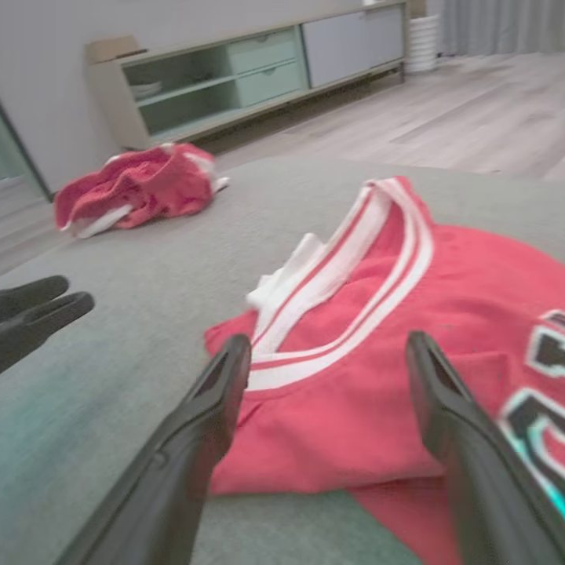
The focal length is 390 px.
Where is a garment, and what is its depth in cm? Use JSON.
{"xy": [155, 183], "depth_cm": 38.0}
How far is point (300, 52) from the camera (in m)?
2.090
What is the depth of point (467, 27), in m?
3.198
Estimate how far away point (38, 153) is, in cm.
177.6
